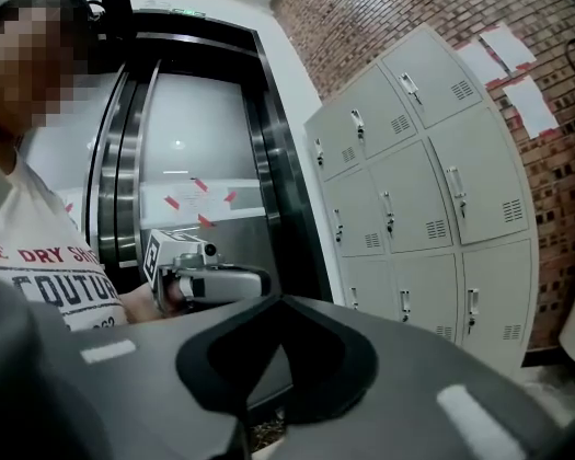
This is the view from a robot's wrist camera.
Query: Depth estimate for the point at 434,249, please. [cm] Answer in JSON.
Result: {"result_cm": 52.7}
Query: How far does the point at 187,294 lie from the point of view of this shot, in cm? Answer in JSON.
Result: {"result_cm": 16.1}
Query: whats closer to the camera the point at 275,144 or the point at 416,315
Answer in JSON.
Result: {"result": "point at 416,315"}
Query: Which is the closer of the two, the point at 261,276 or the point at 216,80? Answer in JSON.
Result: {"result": "point at 261,276"}
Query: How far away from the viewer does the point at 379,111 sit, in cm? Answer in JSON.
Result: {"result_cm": 58.5}
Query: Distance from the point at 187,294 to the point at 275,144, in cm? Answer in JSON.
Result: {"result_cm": 101.2}
